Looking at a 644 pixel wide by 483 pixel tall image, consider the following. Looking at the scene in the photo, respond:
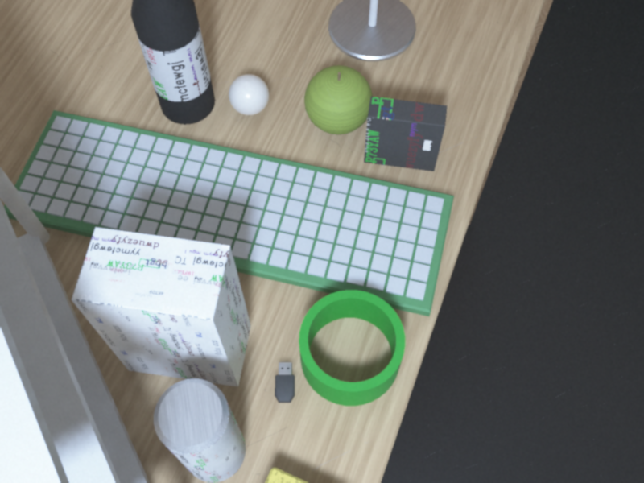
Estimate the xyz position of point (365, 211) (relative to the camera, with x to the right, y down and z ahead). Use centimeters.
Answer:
(4.3, -3.0, 72.2)

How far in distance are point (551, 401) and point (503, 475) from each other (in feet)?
0.53

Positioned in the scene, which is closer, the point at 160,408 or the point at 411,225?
the point at 160,408

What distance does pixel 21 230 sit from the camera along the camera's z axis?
0.73 meters

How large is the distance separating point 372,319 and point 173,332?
20.5cm

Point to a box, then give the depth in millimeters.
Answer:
(166, 304), 514 millimeters

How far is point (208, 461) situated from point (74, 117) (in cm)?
41.8

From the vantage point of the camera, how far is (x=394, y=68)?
824mm

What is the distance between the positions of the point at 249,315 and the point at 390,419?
16.1 cm

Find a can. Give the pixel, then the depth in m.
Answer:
(200, 430), 0.509 m

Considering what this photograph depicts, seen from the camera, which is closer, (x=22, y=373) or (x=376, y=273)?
(x=22, y=373)

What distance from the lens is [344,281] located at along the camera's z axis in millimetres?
691

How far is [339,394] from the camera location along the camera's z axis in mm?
623

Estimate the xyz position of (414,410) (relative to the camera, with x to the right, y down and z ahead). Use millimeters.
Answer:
(164, 297, 1291)

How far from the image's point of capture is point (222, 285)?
20.76 inches

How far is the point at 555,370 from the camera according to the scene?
1.32 m

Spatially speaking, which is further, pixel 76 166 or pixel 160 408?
pixel 76 166

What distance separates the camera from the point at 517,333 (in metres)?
1.35

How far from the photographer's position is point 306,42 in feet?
2.76
